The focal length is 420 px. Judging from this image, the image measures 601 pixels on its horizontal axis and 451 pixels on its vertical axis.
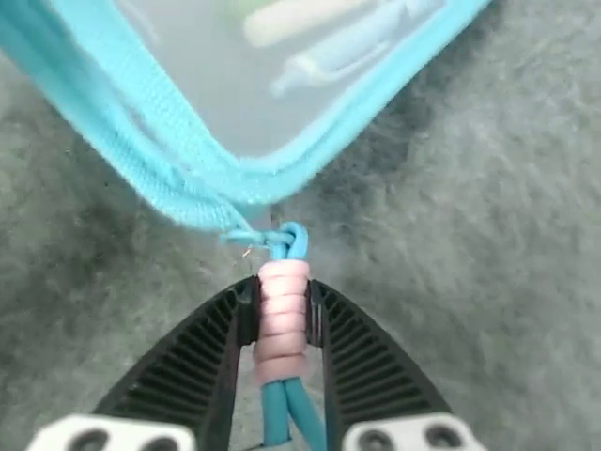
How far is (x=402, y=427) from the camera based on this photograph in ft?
0.246

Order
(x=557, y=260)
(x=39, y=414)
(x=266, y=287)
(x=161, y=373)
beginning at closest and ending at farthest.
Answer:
(x=161, y=373), (x=266, y=287), (x=39, y=414), (x=557, y=260)

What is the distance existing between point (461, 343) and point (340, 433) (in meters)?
0.123

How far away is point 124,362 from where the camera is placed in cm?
17.1

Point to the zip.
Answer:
(132,121)

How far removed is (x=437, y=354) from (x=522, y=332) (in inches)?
1.59

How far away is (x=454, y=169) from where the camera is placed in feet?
0.644

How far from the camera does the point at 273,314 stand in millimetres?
127

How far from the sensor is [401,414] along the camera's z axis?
82mm

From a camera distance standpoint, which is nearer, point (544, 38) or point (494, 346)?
point (494, 346)

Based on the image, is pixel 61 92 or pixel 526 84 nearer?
pixel 61 92

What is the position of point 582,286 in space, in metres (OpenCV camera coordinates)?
(0.125, 0.027, 0.194)

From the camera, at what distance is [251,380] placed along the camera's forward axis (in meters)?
0.175

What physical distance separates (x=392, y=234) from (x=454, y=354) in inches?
2.30

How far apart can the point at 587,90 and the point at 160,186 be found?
21.0cm

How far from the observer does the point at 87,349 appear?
0.560 ft

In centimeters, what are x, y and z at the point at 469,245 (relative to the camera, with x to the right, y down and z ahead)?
(7.2, 0.9, 19.2)

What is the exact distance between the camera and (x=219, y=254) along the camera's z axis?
0.180 m
